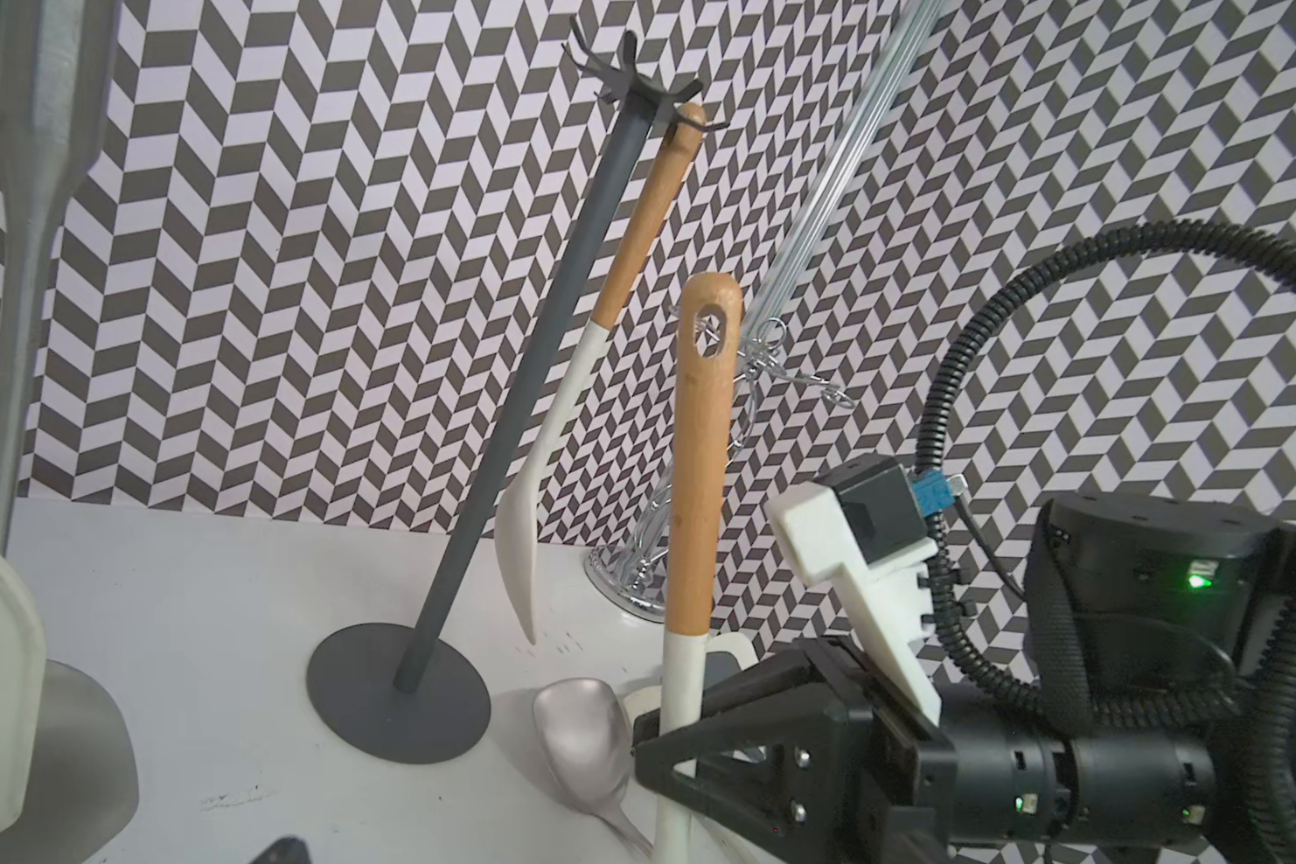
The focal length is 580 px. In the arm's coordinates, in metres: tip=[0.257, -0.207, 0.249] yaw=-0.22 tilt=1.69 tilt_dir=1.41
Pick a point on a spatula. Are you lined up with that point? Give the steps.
Spatula: at (693, 515)
Spot straight below the gripper: below the image
Offset right in the image ≈ 0.038 m
Offset up in the image ≈ 0.136 m
Image right, in the arm's axes = (cos(yaw), sin(yaw)) = (cos(-0.22), sin(-0.22)) = (0.976, -0.218)
Image up, in the arm's axes = (-sin(yaw), cos(yaw)) = (0.218, 0.976)
Move = offset right × image right + offset up × image up = 0.038 × (0.976, -0.218) + 0.136 × (0.218, 0.976) = (0.067, 0.124) m
Target = tip + move = (0.257, -0.207) + (0.067, 0.124) = (0.324, -0.083) m
Length of the move = √(0.067² + 0.124²) = 0.141 m
Lined up (within 0.02 m)? 0.141 ≥ 0.02, so no
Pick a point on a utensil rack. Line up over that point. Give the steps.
Utensil rack: at (511, 427)
Spot straight below the gripper: below the image
Offset right in the image ≈ -0.037 m
Offset up in the image ≈ 0.303 m
Image right, in the arm's axes = (cos(yaw), sin(yaw)) = (cos(-0.22), sin(-0.22)) = (0.976, -0.218)
Image up, in the arm's axes = (-sin(yaw), cos(yaw)) = (0.218, 0.976)
Move = offset right × image right + offset up × image up = -0.037 × (0.976, -0.218) + 0.303 × (0.218, 0.976) = (0.030, 0.304) m
Target = tip + move = (0.257, -0.207) + (0.030, 0.304) = (0.287, 0.097) m
Length of the move = √(0.030² + 0.304²) = 0.305 m
Lined up already (within 0.02 m)? 0.305 ≥ 0.02, so no
